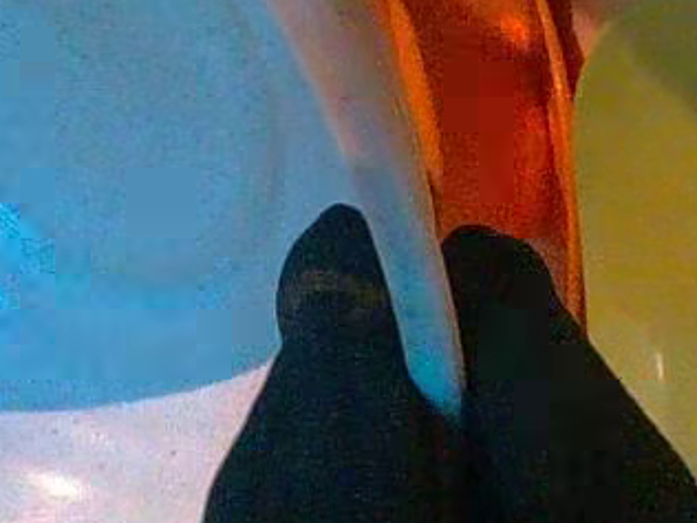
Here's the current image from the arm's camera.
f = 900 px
- the surface at <192, 228> depth estimate: 14.5 centimeters
- sensor-to-orange dish at <481, 93> distance: 33.9 centimeters
- the surface at <164, 393> depth: 16.5 centimeters
- spatial distance the orange dish at <481, 93> to the surface at <192, 228>: 21.5 centimeters
- farther one between the surface at <680, 497> and the surface at <279, 126>: the surface at <279, 126>
- further back: the surface at <16, 471> or the surface at <601, 265>: the surface at <601, 265>
- straight-line distance the surface at <16, 471> to the surface at <618, 301>: 18.0 centimeters
